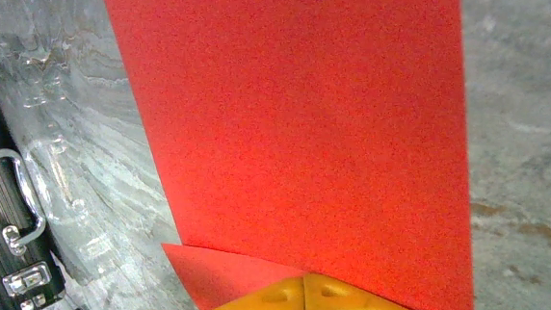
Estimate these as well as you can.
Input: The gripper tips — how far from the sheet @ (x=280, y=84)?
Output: 52 millimetres
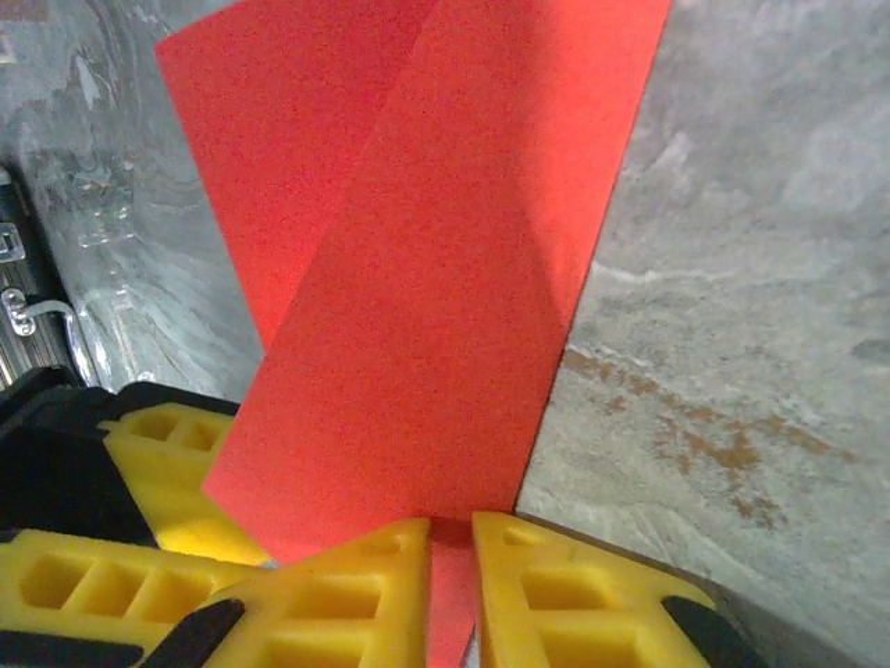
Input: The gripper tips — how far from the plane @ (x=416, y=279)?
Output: 46 millimetres
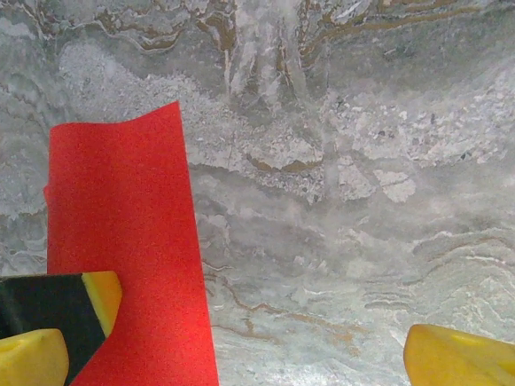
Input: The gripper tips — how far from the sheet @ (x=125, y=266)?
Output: 155 millimetres
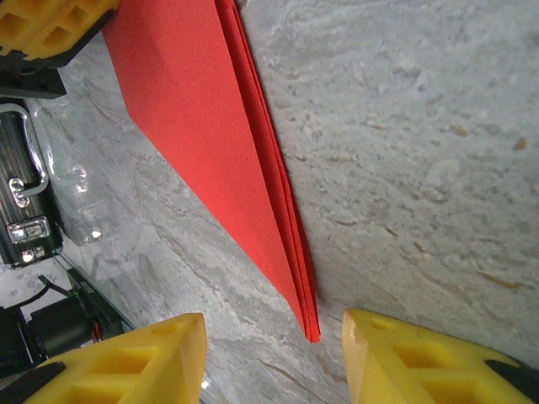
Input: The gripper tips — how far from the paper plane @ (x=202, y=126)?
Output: 70 millimetres
